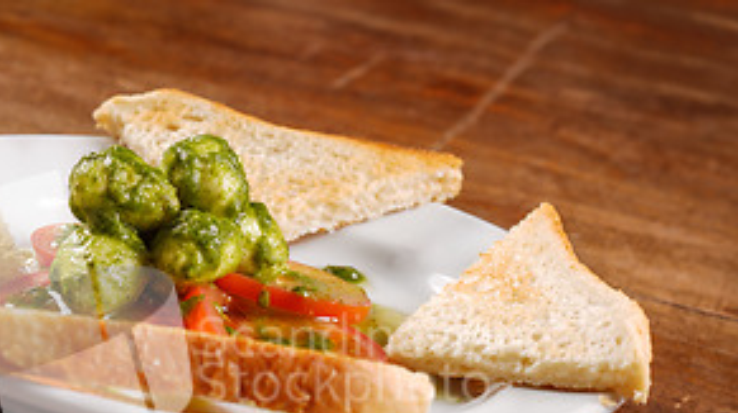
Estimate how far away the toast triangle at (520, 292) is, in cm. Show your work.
Edges: (385, 349), (653, 349)
Real size ≈ 7.5 cm
Size in pixels = 653 - 385 = 268 px
Focal length ≈ 2300 px
Depth = focal length · real size / size in pixels = 2300 · 7.5 / 268 = 64.4 cm
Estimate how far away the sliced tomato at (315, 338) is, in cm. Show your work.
Edges: (227, 319), (381, 345)
Real size ≈ 4.4 cm
Size in pixels = √((381 - 227)² + (345 - 319)²) = 156 px
Depth = focal length · real size / size in pixels = 2300 · 4.4 / 156 = 64.9 cm
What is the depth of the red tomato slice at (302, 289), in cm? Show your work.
Edges: (215, 282), (372, 304)
Real size ≈ 4.6 cm
Size in pixels = √((372 - 215)² + (304 - 282)²) = 159 px
Depth = focal length · real size / size in pixels = 2300 · 4.6 / 159 = 66.5 cm
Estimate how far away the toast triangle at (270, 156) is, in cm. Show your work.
Edges: (93, 112), (456, 196)
Real size ≈ 12.6 cm
Size in pixels = √((456 - 93)² + (196 - 112)²) = 373 px
Depth = focal length · real size / size in pixels = 2300 · 12.6 / 373 = 77.7 cm
